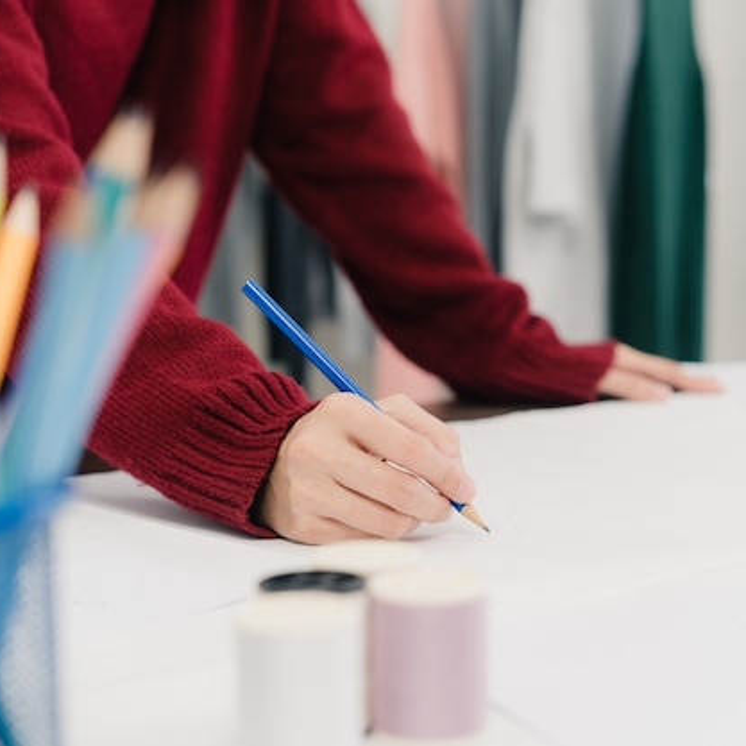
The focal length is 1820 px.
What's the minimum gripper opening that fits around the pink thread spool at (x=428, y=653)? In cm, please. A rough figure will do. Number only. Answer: 4
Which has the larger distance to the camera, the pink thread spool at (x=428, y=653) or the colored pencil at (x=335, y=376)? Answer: colored pencil
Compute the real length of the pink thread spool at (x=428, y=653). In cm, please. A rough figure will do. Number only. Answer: 6
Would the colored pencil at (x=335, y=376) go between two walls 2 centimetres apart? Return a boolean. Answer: True
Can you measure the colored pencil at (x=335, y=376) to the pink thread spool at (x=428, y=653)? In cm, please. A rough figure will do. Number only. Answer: 30
